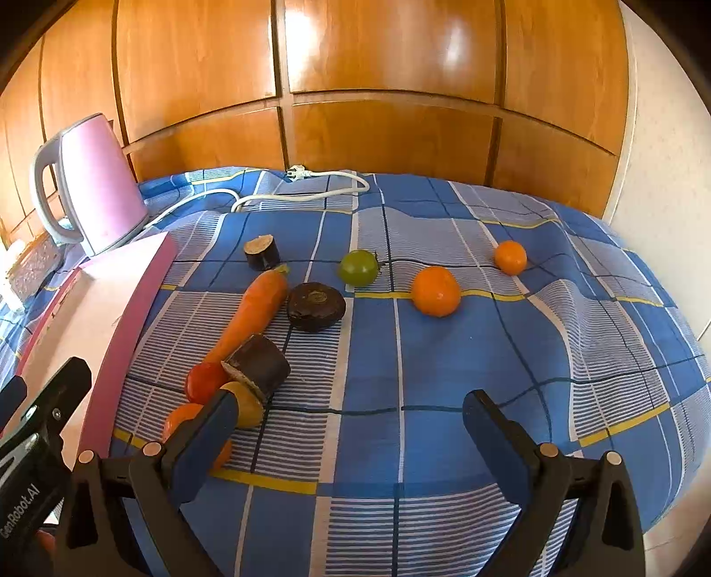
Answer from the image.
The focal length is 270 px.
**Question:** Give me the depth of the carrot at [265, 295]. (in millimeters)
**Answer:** Approximately 200 mm

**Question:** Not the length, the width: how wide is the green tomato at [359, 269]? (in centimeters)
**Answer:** Approximately 3.2 cm

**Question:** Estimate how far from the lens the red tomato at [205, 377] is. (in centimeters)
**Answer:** Approximately 14.5 cm

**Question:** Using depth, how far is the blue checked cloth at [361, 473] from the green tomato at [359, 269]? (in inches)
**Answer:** Approximately 6.1 in

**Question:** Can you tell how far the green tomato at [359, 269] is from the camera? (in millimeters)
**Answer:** Approximately 223 mm

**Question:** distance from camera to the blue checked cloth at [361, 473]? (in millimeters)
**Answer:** Approximately 123 mm

